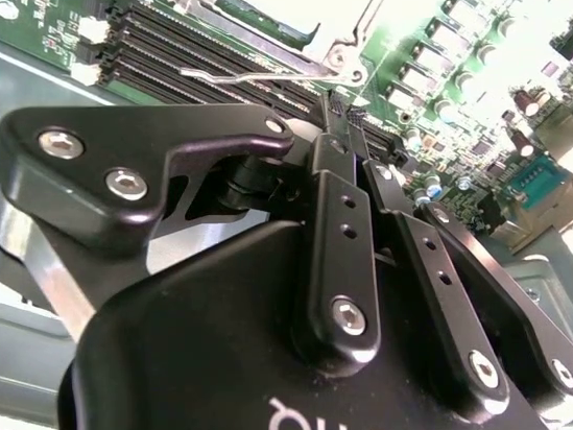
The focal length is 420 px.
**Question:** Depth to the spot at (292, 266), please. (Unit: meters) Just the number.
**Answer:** 0.086

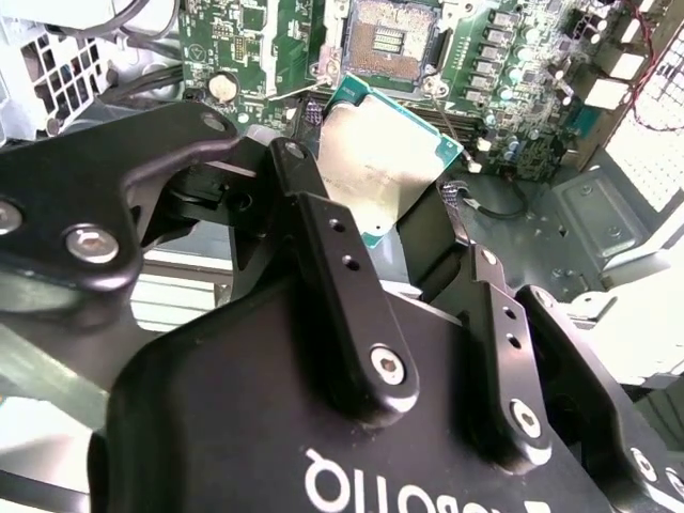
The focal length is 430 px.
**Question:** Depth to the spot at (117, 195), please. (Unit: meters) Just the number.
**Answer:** 0.073

